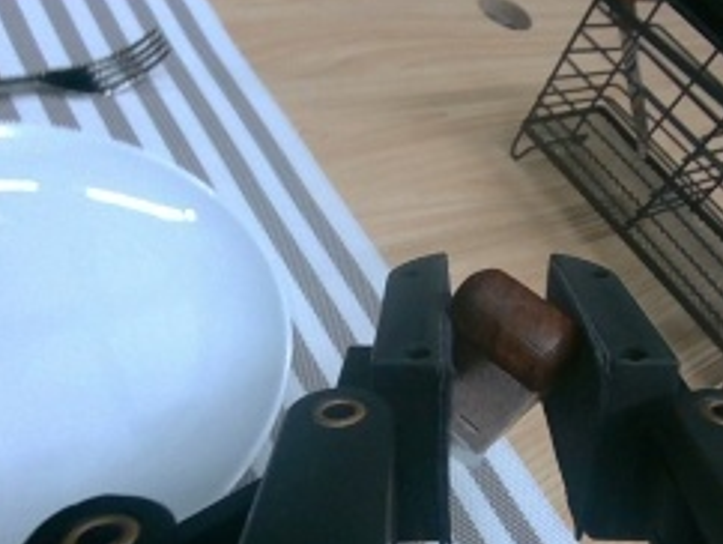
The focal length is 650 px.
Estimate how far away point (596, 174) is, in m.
0.437
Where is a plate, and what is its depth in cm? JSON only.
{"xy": [46, 321], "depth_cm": 24.8}
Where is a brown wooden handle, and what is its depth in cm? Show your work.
Location: (509, 321)
Opposite edges: (462, 288), (562, 363)
Apparent size = √((562 − 462)² + (363 − 288)²) = 125 px
True size ≈ 1.8 cm
Distance = focal length × true size / apparent size = 650 × 1.8 / 125 = 9.4 cm
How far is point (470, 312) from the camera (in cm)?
9.6
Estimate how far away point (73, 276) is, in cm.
26.3
